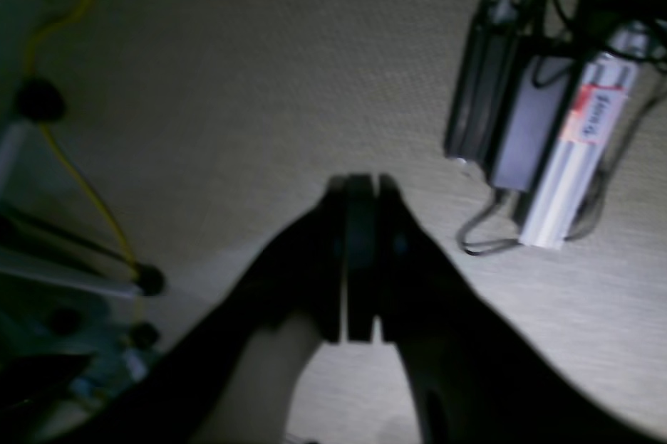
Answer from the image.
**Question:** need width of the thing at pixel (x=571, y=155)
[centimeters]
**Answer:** 7.7

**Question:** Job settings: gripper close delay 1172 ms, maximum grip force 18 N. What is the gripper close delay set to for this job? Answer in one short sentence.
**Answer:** The gripper close delay is set to 1172 ms.

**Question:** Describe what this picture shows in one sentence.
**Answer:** A dark, blurry view past a black gripper shows a grey surface with black and silver bar-shaped parts and wires at the upper right, and a yellow cable among dark clutter on the left.

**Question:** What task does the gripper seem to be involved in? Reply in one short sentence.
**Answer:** The gripper is open over a mostly bare grey surface, perhaps about to handle the electronic parts and cables nearby, but the exact task isn't clear.

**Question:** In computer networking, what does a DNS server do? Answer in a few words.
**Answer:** Translates domain names into IP addresses

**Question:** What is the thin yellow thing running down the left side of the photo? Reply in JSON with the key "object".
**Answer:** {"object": "cable"}

